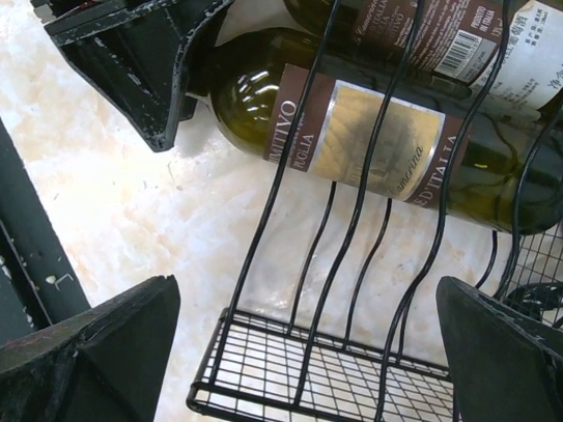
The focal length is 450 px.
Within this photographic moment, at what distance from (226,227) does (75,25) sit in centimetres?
15.9

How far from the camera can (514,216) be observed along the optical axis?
0.241 m

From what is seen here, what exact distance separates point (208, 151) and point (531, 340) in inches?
10.50

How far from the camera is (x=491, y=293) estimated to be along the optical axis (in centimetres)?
33.0

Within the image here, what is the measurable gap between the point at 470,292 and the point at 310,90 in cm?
14.4

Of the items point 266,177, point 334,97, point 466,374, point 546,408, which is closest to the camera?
point 546,408

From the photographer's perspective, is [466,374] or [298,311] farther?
[298,311]

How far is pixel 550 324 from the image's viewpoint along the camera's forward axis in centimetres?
29.3

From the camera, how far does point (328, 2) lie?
247 millimetres

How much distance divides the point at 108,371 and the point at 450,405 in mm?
315

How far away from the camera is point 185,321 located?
0.333 meters

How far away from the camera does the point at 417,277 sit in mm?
327

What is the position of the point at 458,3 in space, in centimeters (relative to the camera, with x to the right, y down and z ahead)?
(9.4, -10.9, 23.2)

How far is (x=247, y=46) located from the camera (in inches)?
9.47

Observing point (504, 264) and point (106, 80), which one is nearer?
point (106, 80)

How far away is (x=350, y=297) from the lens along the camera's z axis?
331mm

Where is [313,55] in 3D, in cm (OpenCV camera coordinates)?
(1.7, -8.1, 23.7)

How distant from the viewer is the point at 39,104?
12.61 inches

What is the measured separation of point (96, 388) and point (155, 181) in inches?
9.48

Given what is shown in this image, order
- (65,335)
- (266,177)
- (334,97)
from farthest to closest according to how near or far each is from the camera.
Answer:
(266,177) → (334,97) → (65,335)

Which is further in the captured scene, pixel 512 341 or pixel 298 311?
pixel 298 311

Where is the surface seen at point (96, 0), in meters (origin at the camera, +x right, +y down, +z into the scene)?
(-0.082, -0.094, 0.210)

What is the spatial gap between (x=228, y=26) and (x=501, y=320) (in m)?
0.278
